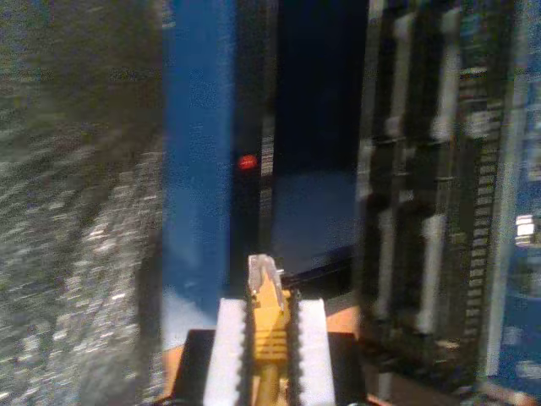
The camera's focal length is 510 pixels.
Q: What depth does the camera see the red indicator light located at x=247, y=161 at?
A. 399 millimeters
B. 237 millimeters
A: A
Q: Say which is more distant from the camera: the point at x=122, y=348 or the point at x=247, y=101.
A. the point at x=247, y=101
B. the point at x=122, y=348
A: A
Q: How far is the red indicator light located at x=247, y=161 from the point at x=122, y=348?
A. 162 millimeters
B. 291 millimeters
A: A
Q: Tell me which of the point at x=319, y=45 and the point at x=445, y=112 is more distant from the lens.
A. the point at x=445, y=112
B. the point at x=319, y=45
A: B
Q: depth of the point at x=242, y=271
A. 754 millimeters
B. 422 millimeters
C. 236 millimeters
A: B
Q: I want to know how far the point at x=247, y=101 is from the point at x=436, y=112.
A. 29 millimeters
B. 88 millimeters
C. 152 millimeters
D. 51 millimeters
A: C
Q: Estimate, in the real 3D scene, the distance from the point at x=242, y=271 to the point at x=319, y=45.
A. 361 millimeters
B. 199 millimeters
C. 656 millimeters
A: B
